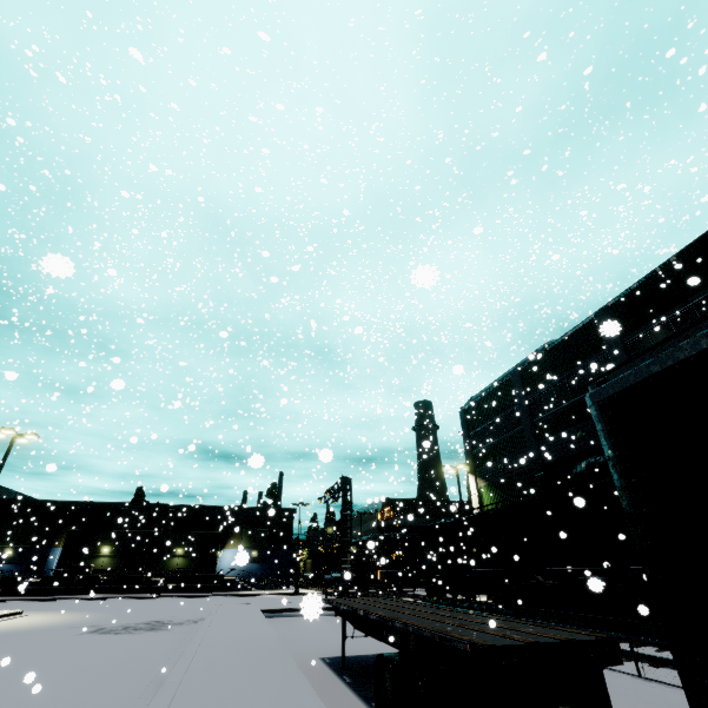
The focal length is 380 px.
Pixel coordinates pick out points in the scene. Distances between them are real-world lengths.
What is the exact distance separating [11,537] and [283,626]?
168 ft

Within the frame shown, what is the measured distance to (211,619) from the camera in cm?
1817

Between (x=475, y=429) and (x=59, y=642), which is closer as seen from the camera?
(x=59, y=642)

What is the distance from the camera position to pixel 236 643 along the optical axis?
12.0m

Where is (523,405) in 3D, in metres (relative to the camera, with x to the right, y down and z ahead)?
(12.19, 3.77, 26.75)

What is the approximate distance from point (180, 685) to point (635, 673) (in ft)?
32.1

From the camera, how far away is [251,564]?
5448 cm

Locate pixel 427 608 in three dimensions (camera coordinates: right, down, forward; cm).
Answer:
(185, 636, 936)

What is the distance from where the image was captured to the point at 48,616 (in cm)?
2306

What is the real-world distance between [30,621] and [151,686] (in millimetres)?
19736

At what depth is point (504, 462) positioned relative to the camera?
26472 mm

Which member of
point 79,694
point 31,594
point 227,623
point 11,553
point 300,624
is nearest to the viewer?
point 79,694

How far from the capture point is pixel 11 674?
978 centimetres

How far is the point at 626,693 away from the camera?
7.39m

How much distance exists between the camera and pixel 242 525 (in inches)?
2226

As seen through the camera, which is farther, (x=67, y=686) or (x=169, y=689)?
(x=67, y=686)

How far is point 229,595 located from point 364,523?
24579 millimetres

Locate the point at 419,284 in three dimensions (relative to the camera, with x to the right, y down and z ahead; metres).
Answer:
(0.32, -0.33, 1.80)

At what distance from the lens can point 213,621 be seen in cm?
1759

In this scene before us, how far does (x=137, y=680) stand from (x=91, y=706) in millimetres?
2029

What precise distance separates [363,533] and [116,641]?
49522 millimetres

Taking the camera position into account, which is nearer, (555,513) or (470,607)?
(555,513)

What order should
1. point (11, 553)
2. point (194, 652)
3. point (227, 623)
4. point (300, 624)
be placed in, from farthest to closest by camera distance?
1. point (11, 553)
2. point (300, 624)
3. point (227, 623)
4. point (194, 652)
